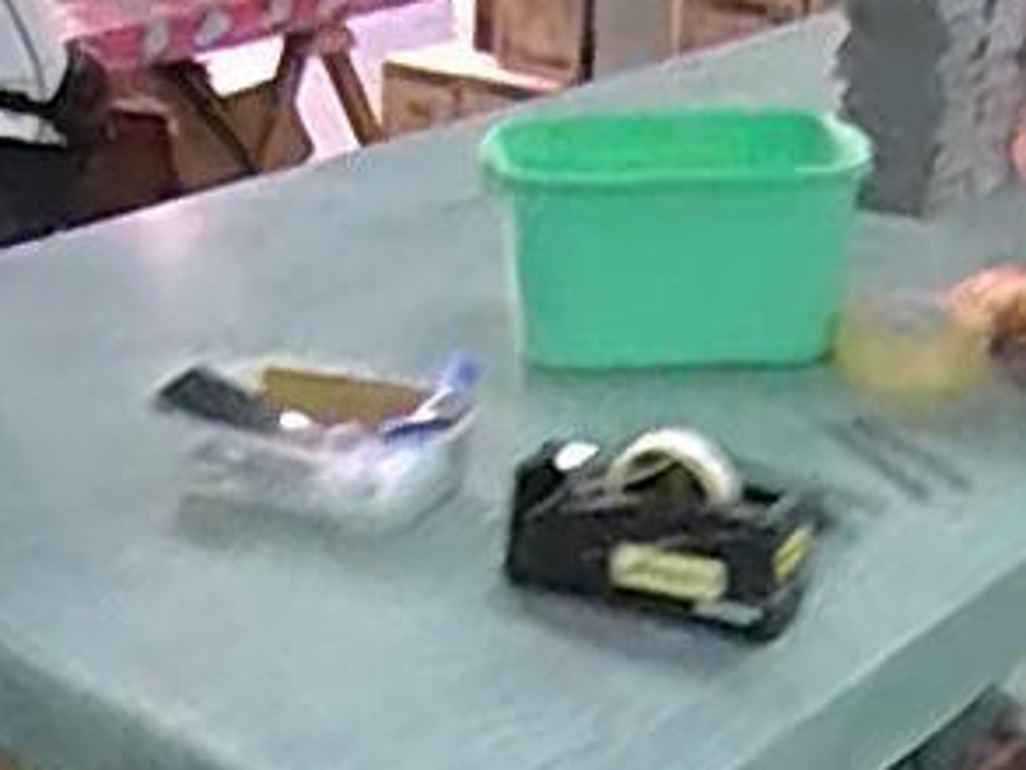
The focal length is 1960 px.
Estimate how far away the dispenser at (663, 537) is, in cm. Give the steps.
Edges: (512, 484), (812, 556)
Real span ~ 21.1 cm
Span in pixels = sqrt((812 - 512)**2 + (556 - 484)**2) = 309 px
Depth = focal length * real span / span in pixels = 1960 * 21.1 / 309 = 133.8 cm
